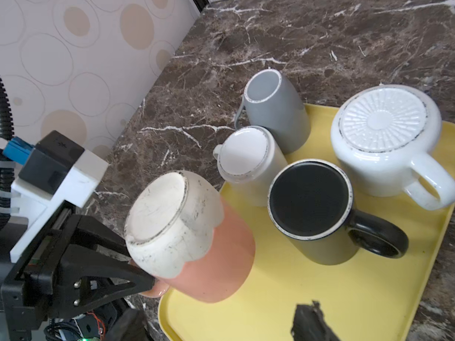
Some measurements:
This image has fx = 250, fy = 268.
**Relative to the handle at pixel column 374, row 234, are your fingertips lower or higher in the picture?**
lower

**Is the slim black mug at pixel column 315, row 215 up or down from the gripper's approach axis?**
down

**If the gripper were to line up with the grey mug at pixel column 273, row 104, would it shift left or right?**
right

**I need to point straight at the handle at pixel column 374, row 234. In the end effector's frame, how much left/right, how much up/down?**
134 mm to the right, then 50 mm down

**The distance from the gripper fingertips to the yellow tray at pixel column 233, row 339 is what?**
roughly 258 mm

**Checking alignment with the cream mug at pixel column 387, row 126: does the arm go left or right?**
right

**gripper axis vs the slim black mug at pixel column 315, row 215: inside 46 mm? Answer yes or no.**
no

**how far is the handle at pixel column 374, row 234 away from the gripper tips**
roughly 178 mm

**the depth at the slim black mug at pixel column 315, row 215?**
roughly 230 mm

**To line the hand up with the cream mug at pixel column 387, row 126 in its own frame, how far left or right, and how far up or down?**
163 mm to the right, then 20 mm up

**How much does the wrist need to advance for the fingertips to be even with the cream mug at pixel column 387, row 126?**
roughly 170 mm

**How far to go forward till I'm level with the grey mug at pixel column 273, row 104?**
roughly 259 mm

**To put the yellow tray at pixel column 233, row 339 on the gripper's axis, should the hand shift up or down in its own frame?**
down

